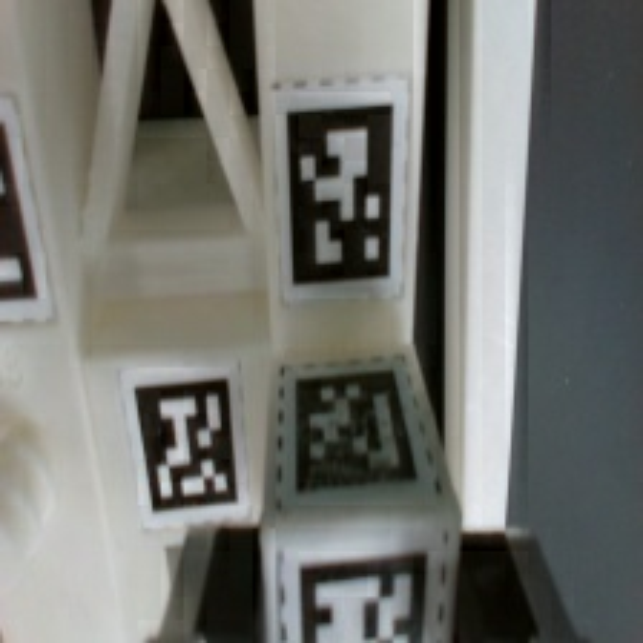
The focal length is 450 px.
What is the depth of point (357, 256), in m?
0.103
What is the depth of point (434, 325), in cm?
21.3
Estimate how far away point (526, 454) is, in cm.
23.9
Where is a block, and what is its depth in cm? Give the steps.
Location: (185, 423)
Edge pixels: (132, 450), (241, 440)
Span in the image = √((241 − 132)² + (450 − 440)²) = 109 px
Physical span ≈ 2.8 cm
Depth = focal length × physical span ÷ span in the image = 450 × 2.8 ÷ 109 = 11.6 cm
